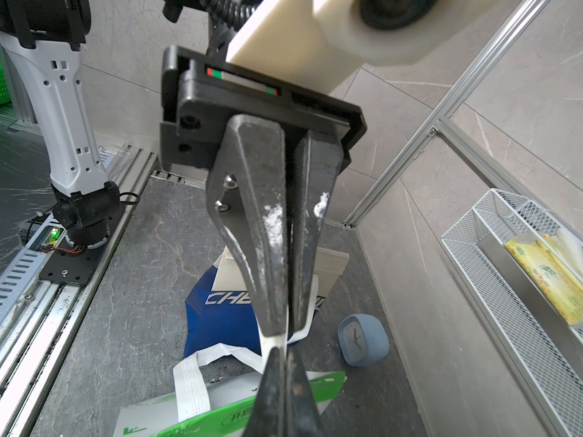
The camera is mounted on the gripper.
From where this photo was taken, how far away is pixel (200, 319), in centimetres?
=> about 35.1 cm
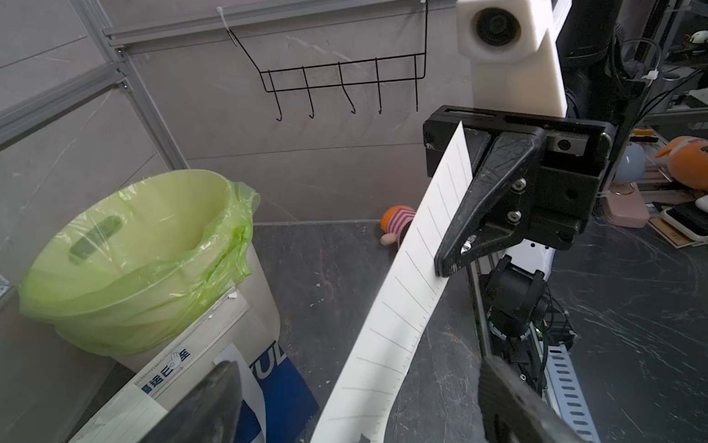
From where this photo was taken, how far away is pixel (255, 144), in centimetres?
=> about 77.1 cm
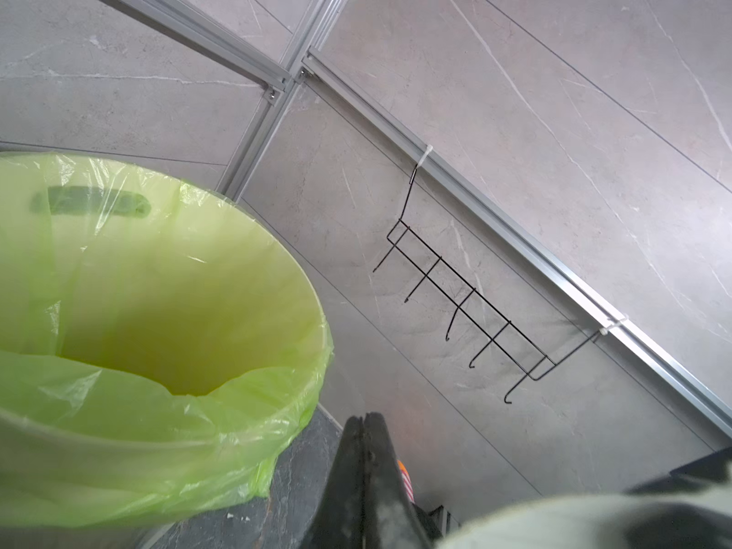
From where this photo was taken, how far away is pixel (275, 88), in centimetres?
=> about 52.9 cm
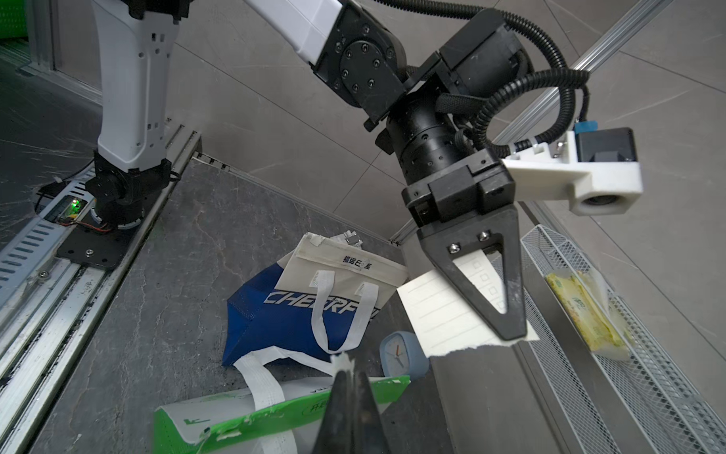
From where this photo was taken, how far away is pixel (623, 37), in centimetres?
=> about 64.2 cm
